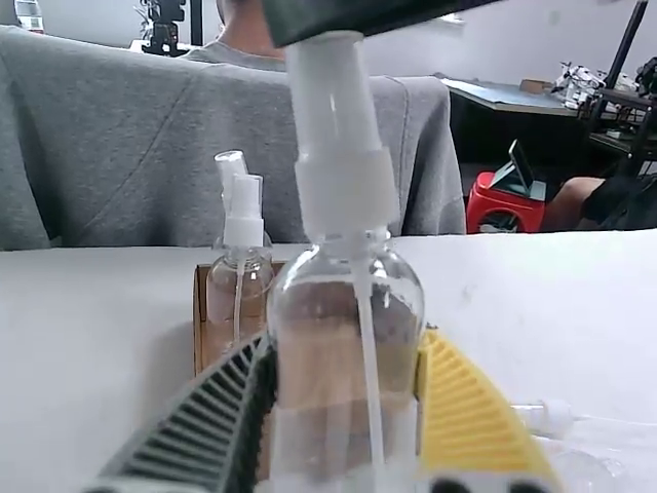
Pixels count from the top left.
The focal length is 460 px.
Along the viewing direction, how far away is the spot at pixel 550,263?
Around 55.4 cm
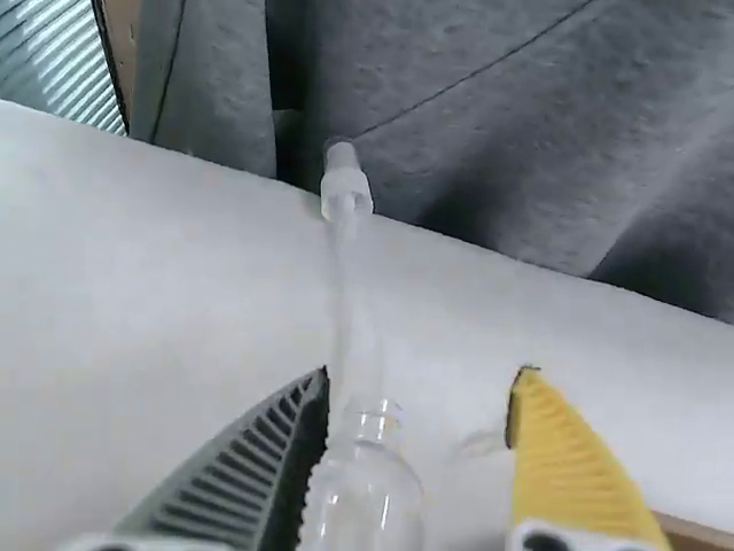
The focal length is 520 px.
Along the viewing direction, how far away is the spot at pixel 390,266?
Around 23.5 cm
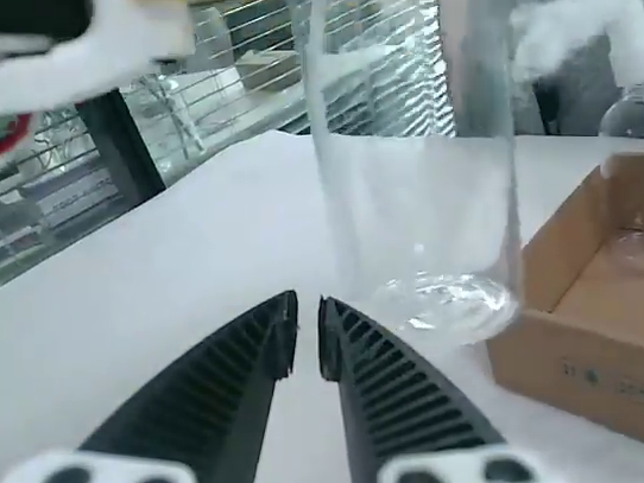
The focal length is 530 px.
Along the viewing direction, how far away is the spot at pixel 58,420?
Around 34.8 cm
